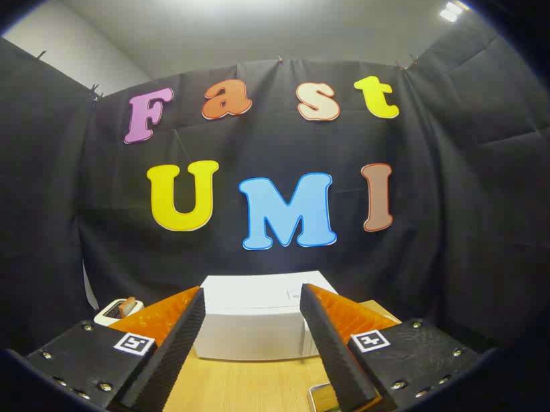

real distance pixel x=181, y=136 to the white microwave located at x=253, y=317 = 823 millimeters
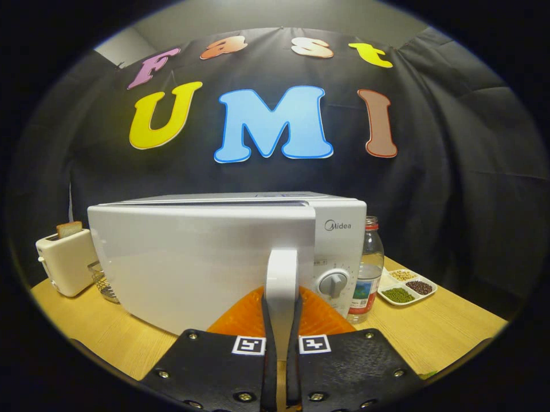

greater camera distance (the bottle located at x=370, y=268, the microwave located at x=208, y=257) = the bottle
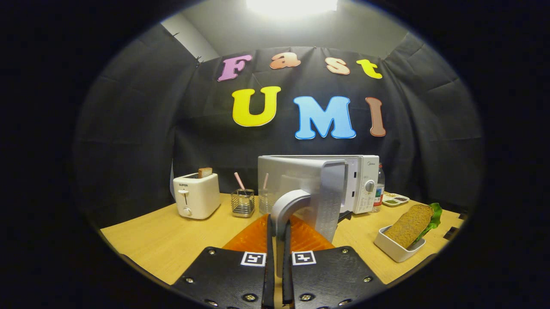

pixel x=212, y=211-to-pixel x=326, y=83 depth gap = 317 millimeters
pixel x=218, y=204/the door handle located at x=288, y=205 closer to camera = the door handle located at x=288, y=205
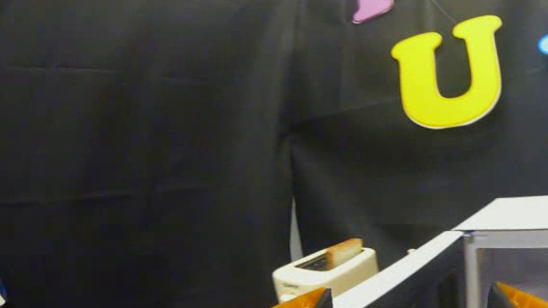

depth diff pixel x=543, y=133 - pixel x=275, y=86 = -670 millimeters
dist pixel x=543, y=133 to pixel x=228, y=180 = 872 millimeters
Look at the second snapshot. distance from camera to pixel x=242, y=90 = 515 millimeters
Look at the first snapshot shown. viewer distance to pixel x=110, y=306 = 510 millimeters
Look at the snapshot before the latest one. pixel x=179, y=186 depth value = 364 millimeters
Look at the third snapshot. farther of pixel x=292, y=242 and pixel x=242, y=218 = pixel x=242, y=218
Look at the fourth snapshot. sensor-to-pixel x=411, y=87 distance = 744 millimeters
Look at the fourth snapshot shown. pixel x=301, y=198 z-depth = 1074 millimeters
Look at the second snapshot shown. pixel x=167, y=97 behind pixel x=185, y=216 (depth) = 370 millimeters
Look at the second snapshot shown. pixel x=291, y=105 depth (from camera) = 511 millimeters
